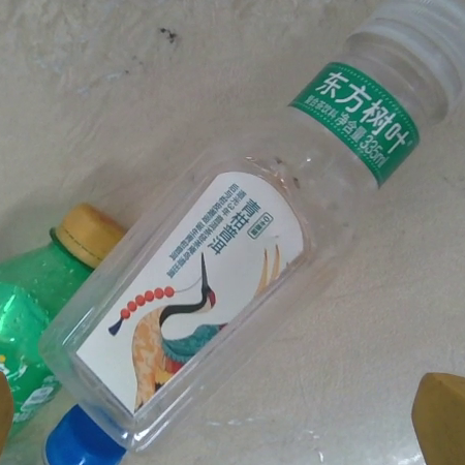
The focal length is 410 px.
Q1. Measure longest side of the white label near (238, 238). In centimetres, please.
A1. around 7.6 cm

Q2. Width across the white label near (238, 238), please. In centimetres, please.
A2. around 2.8 cm

Q3. Where along the depth axis is the white label near (238, 238), counting from the camera? In centimetres, please.
A3. around 11.3 cm

